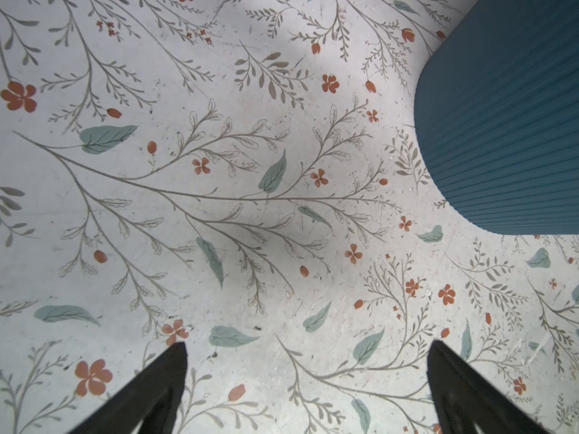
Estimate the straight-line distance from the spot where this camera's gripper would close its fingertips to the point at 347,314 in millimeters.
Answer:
99

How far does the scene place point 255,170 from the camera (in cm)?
18.4

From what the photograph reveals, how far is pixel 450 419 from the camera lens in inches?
3.05

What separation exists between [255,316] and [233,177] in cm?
9.3

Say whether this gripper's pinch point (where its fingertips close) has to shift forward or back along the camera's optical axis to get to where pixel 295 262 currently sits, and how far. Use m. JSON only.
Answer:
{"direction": "forward", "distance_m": 0.087}

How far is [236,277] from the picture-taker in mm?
171

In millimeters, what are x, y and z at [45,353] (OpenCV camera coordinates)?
(-136, 72, 146)

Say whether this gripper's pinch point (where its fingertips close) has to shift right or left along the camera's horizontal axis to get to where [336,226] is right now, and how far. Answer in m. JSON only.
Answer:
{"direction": "right", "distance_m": 0.031}

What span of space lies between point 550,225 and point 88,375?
318 millimetres

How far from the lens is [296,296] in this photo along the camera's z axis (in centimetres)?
17.7

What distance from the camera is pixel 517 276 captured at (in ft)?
0.72

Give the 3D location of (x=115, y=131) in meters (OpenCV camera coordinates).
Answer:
(-0.114, -0.053, 0.169)

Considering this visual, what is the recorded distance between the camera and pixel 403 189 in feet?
0.68

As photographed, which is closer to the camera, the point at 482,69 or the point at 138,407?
the point at 138,407

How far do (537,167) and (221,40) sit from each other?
0.23 m

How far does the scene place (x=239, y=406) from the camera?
0.16m

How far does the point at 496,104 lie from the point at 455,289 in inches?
5.52

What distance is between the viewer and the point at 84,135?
16.5 centimetres

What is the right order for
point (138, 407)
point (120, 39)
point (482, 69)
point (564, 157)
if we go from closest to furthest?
point (138, 407) → point (564, 157) → point (482, 69) → point (120, 39)

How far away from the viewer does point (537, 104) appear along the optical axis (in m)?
0.12

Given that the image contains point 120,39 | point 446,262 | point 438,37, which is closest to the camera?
point 120,39

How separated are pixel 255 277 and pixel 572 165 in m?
0.20

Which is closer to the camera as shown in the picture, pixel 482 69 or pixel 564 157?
pixel 564 157

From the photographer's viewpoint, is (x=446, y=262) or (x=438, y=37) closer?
(x=446, y=262)

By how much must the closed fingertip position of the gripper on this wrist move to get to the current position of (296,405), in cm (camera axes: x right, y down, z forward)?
(0.0, 7.1, 7.4)

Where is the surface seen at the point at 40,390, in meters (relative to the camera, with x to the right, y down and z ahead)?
(-0.137, 0.089, 0.144)

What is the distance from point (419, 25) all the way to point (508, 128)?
161mm
